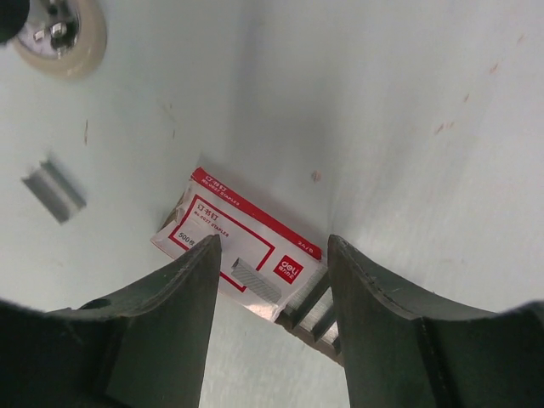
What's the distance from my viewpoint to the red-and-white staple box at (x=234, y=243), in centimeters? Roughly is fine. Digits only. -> 15
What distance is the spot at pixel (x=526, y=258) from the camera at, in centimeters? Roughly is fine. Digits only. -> 15
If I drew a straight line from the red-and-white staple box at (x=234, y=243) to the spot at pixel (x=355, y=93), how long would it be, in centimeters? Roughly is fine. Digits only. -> 8
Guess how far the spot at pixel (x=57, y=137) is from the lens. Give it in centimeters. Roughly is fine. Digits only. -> 15
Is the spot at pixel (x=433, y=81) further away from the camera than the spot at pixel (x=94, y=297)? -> No.
